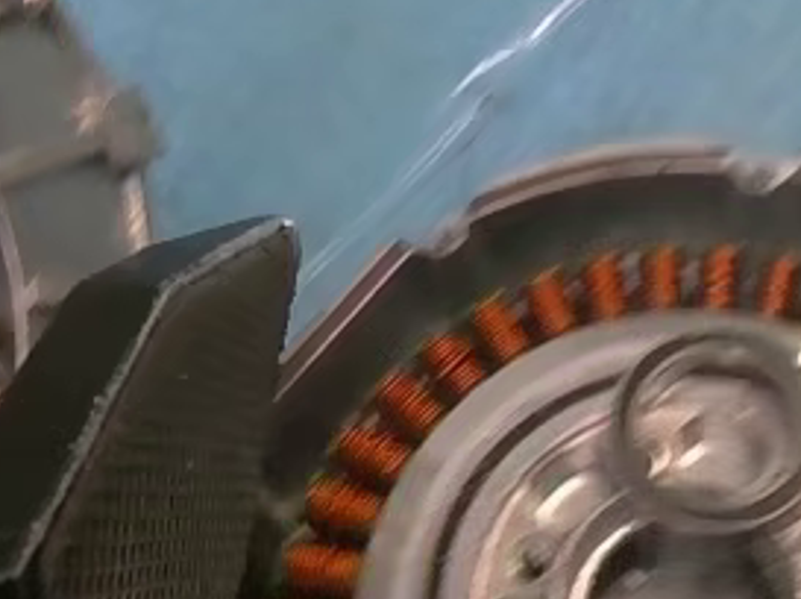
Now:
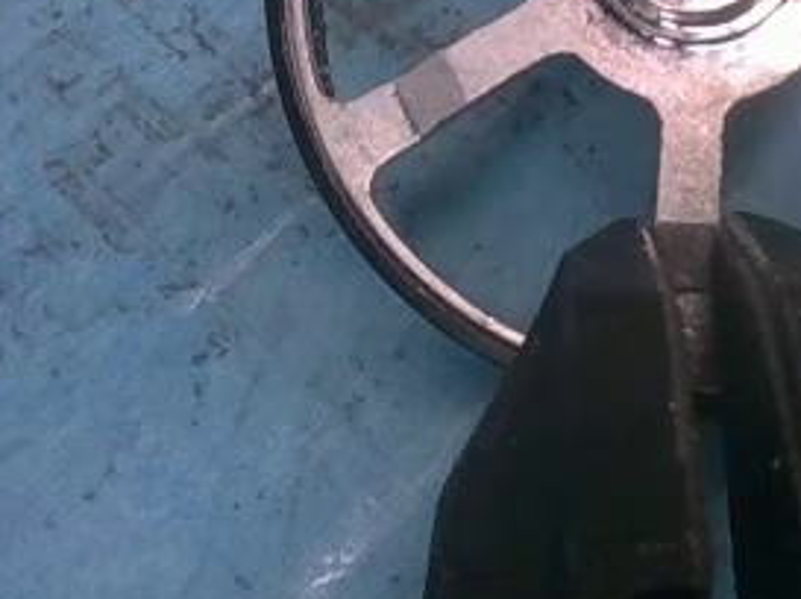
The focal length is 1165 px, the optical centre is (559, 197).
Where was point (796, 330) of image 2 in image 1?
on the gripper
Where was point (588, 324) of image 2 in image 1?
on the gripper
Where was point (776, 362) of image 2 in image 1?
on the gripper
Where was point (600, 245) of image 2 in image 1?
on the gripper
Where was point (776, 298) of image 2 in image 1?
on the gripper
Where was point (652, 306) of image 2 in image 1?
on the gripper
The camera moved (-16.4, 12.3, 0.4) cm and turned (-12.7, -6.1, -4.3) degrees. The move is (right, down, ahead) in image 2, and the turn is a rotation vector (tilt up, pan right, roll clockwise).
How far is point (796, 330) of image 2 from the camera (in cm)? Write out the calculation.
Same point in image 1: it moves with the camera, so can't triangulate
Estimated depth: about 7.9 cm
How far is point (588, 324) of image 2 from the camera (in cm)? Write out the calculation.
Same point in image 1: it moves with the camera, so can't triangulate
Estimated depth: about 7.9 cm
